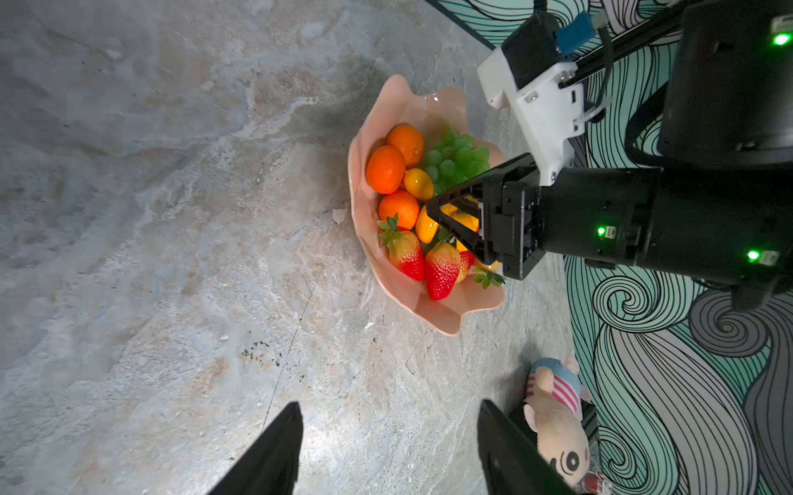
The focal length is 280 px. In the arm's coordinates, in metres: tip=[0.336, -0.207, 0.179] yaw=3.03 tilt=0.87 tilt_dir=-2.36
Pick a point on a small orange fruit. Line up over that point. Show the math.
Small orange fruit: pixel (386, 162)
Going straight down, the gripper lands at: (262, 352)
Offset right in the image: about 0.085 m
Offset up in the image: about 0.157 m
Image right, in the arm's axes = (cos(yaw), sin(yaw)) = (cos(3.03), sin(3.03)) = (-0.994, 0.111)
Image up, in the arm's axes = (-sin(yaw), cos(yaw)) = (-0.111, -0.994)
Move = offset right * image right + offset up * image up = 0.085 * (-0.994, 0.111) + 0.157 * (-0.111, -0.994) = (-0.102, -0.147) m
Target = tip + move = (0.336, -0.207) + (-0.102, -0.147) = (0.234, -0.354) m
Length of the move = sqrt((-0.102)^2 + (-0.147)^2) = 0.179 m
Lined up to begin with (within 0.02 m)? 0.179 >= 0.02, so no
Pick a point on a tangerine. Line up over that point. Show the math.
Tangerine: pixel (406, 140)
Going straight down, the gripper lands at: (262, 352)
Offset right in the image: about 0.111 m
Offset up in the image: about 0.191 m
Image right, in the arm's axes = (cos(yaw), sin(yaw)) = (cos(3.03), sin(3.03)) = (-0.994, 0.111)
Image up, in the arm's axes = (-sin(yaw), cos(yaw)) = (-0.111, -0.994)
Move = offset right * image right + offset up * image up = 0.111 * (-0.994, 0.111) + 0.191 * (-0.111, -0.994) = (-0.132, -0.178) m
Target = tip + move = (0.336, -0.207) + (-0.132, -0.178) = (0.204, -0.385) m
Length of the move = sqrt((-0.132)^2 + (-0.178)^2) = 0.222 m
Lined up to begin with (within 0.02 m)? 0.222 >= 0.02, so no
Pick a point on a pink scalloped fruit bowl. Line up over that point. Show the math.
Pink scalloped fruit bowl: pixel (430, 112)
Going straight down, the gripper lands at: (262, 352)
Offset right in the image: about 0.151 m
Offset up in the image: about 0.237 m
Image right, in the arm's axes = (cos(yaw), sin(yaw)) = (cos(3.03), sin(3.03)) = (-0.994, 0.111)
Image up, in the arm's axes = (-sin(yaw), cos(yaw)) = (-0.111, -0.994)
Move = offset right * image right + offset up * image up = 0.151 * (-0.994, 0.111) + 0.237 * (-0.111, -0.994) = (-0.176, -0.219) m
Target = tip + move = (0.336, -0.207) + (-0.176, -0.219) = (0.160, -0.426) m
Length of the move = sqrt((-0.176)^2 + (-0.219)^2) = 0.281 m
Lined up to begin with (within 0.02 m)? 0.281 >= 0.02, so no
